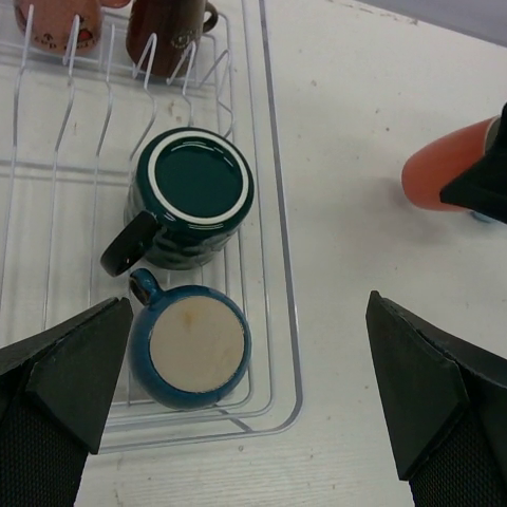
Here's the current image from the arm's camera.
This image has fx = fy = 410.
To tow the orange mug seen at [57, 21] closer to the centre of the photo, which side of it should the rope be tied to, left or right?
right
Drawing a vertical line through the navy mug seen at [189, 345], how many of the orange mug seen at [57, 21] and the navy mug seen at [189, 345] lie strictly to its left in the picture: one or none?
one
